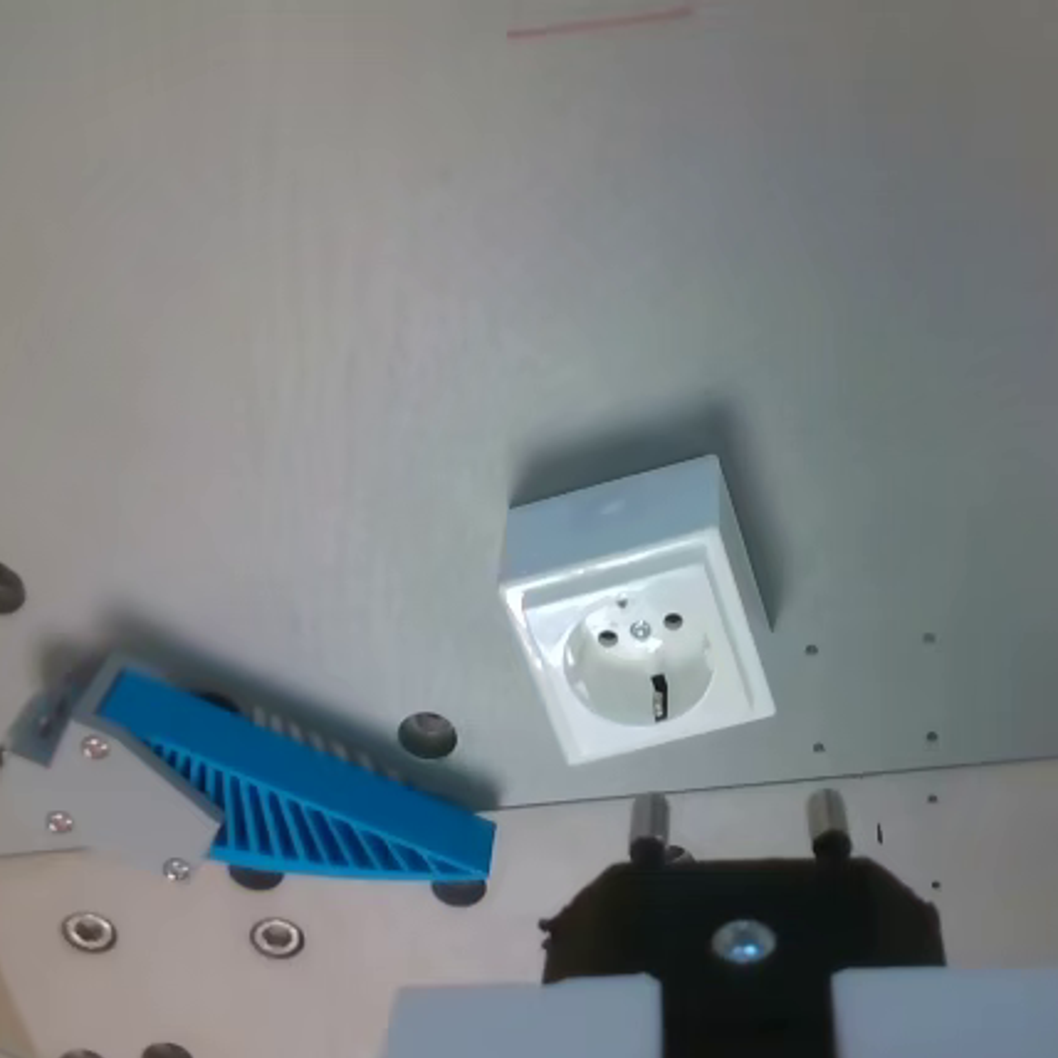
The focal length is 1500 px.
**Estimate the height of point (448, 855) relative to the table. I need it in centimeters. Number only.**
3.3

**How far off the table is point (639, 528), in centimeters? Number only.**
3.3

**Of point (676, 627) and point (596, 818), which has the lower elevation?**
point (596, 818)

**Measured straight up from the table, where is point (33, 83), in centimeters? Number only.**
0.0

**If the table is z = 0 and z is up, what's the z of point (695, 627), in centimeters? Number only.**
3.9

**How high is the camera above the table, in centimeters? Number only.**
38.8

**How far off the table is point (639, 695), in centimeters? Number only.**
3.9

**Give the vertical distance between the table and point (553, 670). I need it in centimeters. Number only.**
4.7

